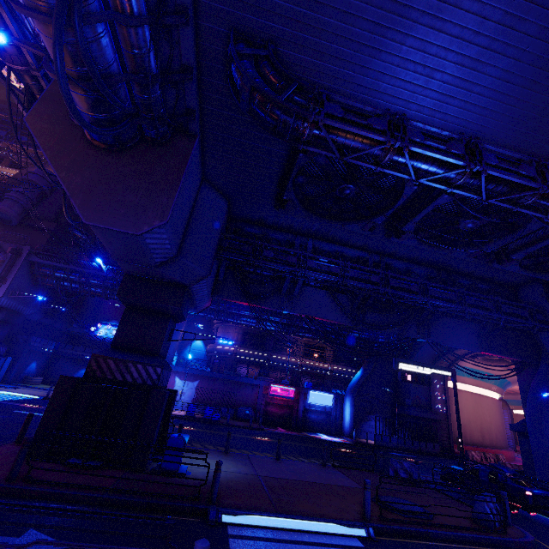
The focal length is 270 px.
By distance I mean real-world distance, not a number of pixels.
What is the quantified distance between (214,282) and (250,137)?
927 centimetres

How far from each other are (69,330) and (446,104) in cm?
4922

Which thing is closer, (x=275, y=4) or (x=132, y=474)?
(x=275, y=4)

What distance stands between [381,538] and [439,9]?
48.3 ft

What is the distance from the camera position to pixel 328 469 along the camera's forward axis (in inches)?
585

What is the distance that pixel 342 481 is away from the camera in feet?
42.5

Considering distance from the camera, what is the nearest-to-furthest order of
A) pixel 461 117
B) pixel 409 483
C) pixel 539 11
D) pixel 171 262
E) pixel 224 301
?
pixel 539 11
pixel 461 117
pixel 171 262
pixel 409 483
pixel 224 301

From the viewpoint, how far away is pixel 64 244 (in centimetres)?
3734

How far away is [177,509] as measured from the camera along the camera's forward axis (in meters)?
7.72

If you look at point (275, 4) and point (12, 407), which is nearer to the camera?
point (275, 4)

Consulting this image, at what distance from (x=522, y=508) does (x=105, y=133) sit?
22.8m

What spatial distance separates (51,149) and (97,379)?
883 cm

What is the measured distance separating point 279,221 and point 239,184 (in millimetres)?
3493

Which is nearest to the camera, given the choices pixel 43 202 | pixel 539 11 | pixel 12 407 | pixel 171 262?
pixel 539 11

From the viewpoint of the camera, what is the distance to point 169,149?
34.9 ft

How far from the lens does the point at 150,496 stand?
316 inches

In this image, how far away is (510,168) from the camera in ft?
27.5

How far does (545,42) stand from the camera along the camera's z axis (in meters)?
7.24

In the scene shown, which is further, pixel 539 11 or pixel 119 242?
pixel 119 242

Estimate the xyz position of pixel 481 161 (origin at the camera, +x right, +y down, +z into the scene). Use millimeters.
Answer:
(6096, -3320, 8078)

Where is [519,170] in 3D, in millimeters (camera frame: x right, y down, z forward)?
(7472, -3180, 8375)

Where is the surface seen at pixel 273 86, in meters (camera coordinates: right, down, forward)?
(-0.04, -5.47, 7.97)

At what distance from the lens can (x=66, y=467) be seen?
9188mm
